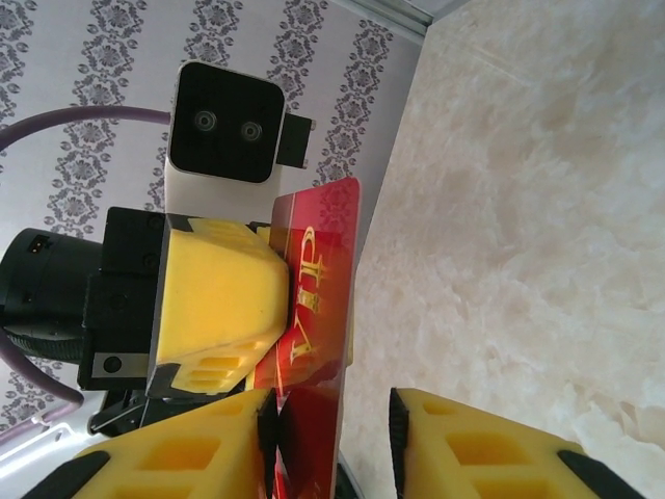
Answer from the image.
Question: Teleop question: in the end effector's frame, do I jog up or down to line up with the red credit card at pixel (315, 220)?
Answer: Up.

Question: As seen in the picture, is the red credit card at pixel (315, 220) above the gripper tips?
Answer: Yes.

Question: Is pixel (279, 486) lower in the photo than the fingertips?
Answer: Yes.

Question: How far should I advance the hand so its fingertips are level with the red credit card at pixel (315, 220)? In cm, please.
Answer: 1.4 cm.

